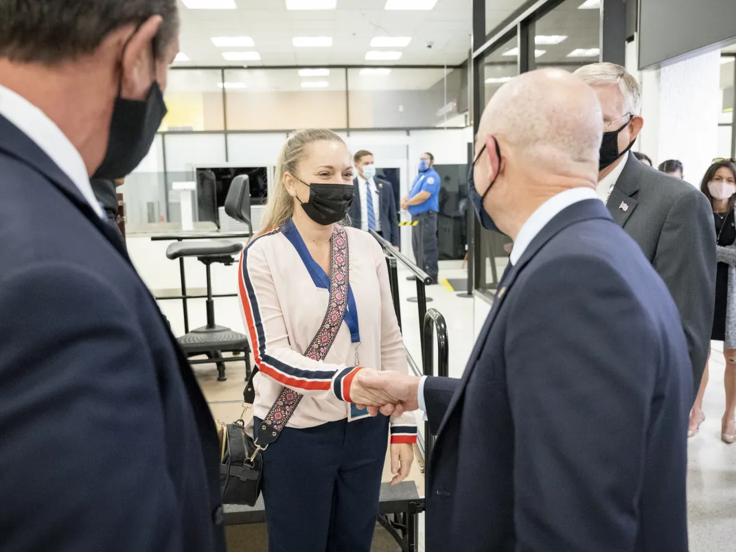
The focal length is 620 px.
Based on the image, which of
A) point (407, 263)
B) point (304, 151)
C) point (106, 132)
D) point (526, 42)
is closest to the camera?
point (106, 132)

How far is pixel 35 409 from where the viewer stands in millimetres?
519

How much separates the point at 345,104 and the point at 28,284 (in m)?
12.2

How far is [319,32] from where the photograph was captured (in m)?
9.60

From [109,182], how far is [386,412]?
1.05 metres

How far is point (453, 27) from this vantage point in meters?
9.51

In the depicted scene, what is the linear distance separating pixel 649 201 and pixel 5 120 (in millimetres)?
1751

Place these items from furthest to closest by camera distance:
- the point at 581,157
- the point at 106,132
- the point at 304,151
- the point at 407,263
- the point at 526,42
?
the point at 526,42, the point at 407,263, the point at 304,151, the point at 581,157, the point at 106,132

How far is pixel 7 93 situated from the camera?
2.03 feet

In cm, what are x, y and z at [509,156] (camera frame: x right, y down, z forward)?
(25, -21, 109)

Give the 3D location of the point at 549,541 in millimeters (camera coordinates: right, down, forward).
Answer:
(264, 386, 901)

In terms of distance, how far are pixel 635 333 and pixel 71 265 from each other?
0.72 m

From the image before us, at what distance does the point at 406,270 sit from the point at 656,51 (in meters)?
7.28

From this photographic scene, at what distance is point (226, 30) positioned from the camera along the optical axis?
9312 mm

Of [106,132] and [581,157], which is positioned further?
[581,157]

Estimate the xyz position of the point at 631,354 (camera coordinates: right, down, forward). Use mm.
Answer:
(370, 110, 870)

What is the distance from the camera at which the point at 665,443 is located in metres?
0.97

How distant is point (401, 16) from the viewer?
886 cm

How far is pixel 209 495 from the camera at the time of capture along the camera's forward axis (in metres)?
0.82

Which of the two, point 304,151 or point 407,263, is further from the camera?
point 407,263

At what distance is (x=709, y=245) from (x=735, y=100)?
996 cm

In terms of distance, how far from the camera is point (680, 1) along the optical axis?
10.3 feet

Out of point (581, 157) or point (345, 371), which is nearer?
point (581, 157)
